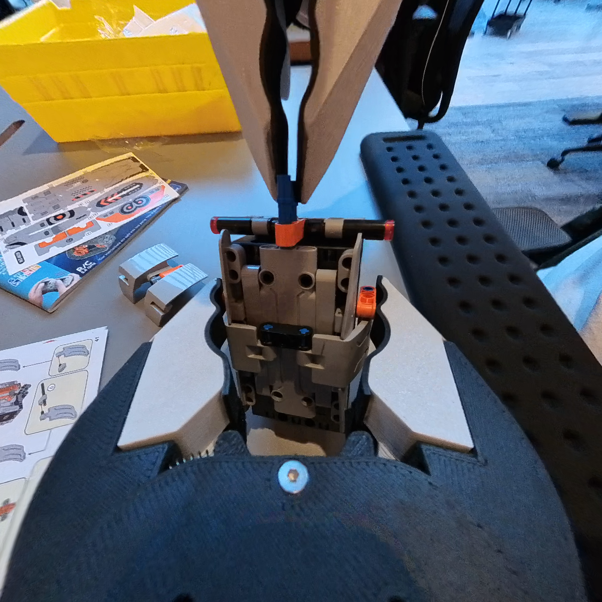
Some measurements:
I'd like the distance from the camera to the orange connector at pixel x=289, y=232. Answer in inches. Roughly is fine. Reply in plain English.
The distance from the camera to the orange connector at pixel x=289, y=232 is 4 inches.

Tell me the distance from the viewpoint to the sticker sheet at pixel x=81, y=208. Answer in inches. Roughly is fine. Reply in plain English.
The range from the camera to the sticker sheet at pixel x=81, y=208 is 11 inches.

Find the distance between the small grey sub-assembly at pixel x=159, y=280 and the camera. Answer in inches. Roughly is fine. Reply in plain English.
The picture puts the small grey sub-assembly at pixel x=159, y=280 at a depth of 8 inches.

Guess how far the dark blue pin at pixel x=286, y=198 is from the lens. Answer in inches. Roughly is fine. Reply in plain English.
The camera depth at the dark blue pin at pixel x=286, y=198 is 4 inches.

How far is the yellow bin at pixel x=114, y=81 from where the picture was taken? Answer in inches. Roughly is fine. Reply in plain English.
From the lens, the yellow bin at pixel x=114, y=81 is about 12 inches away.

